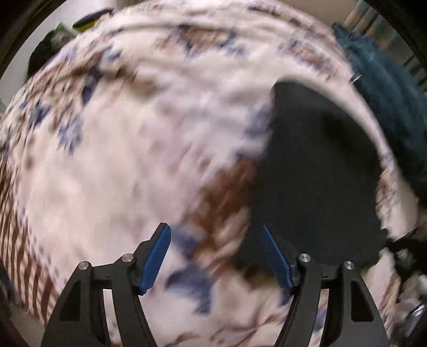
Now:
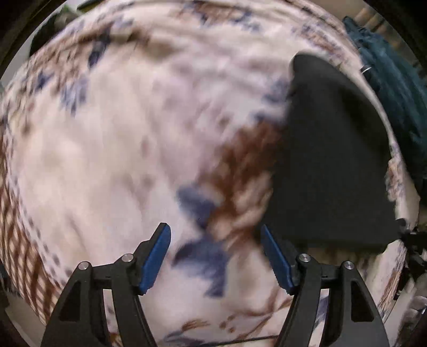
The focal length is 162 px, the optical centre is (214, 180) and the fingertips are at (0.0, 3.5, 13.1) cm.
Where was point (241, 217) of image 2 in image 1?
[222, 248]
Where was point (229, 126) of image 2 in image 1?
[210, 168]
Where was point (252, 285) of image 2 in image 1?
[235, 304]
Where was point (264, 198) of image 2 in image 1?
[243, 230]
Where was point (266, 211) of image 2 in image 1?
[244, 242]
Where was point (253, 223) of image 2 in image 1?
[232, 253]
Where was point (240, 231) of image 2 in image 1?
[221, 260]
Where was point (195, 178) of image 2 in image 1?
[180, 217]
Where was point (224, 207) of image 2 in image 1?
[207, 241]
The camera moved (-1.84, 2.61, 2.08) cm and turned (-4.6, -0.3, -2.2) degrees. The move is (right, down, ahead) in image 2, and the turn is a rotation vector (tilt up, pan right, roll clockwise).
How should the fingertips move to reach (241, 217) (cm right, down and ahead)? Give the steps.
In image 1: (222, 248)
Lens distortion: small
Without the rotation = (222, 248) rotated by (4.6, 0.3, 2.2) degrees = (220, 233)
Parallax in x = 220 - 241 = -21 px
Pixels from centre = 220 - 214 = 6 px
Depth = (focal length * move right - pixels from centre * move ahead) / parallax = (162 * (-1.84) - 6 * 2.08) / (-21) = (-298.08 - 12.48) / (-21) = -310.56 / (-21) = 14.8 cm
Right of the camera = (x - centre x) * depth / focal length = (241 - 214) * 14.8 / 162 = 2.5 cm
Down from the camera = (y - centre y) * depth / focal length = (217 - 180) * 14.8 / 162 = 3.4 cm
From the fingertips = (right, down, depth) - fingertips = (2.5, 3.4, 14.8) - (0.0, 3.5, 13.1) = (2.5, -0.1, 1.7) cm
Between the fingers? no
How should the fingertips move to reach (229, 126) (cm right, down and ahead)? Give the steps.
In image 1: (210, 168)
Lens distortion: small
Without the rotation = (210, 168) rotated by (4.6, 0.3, 2.2) degrees = (212, 155)
Parallax in y = 155 - 126 = 29 px
Pixels from centre = 155 - 180 = -25 px
Depth = (focal length * move down - pixels from centre * move ahead) / parallax = (162 * 2.61 - (-25) * 2.08) / 29 = (422.82 - (-52)) / 29 = 474.82 / 29 = 16.4 cm
Right of the camera ~ 1.6 cm
Down from the camera ~ -5.7 cm
From the fingertips = (right, down, depth) - fingertips = (1.6, -5.7, 16.4) - (0.0, 3.5, 13.1) = (1.6, -9.2, 3.3) cm
Between the fingers? no
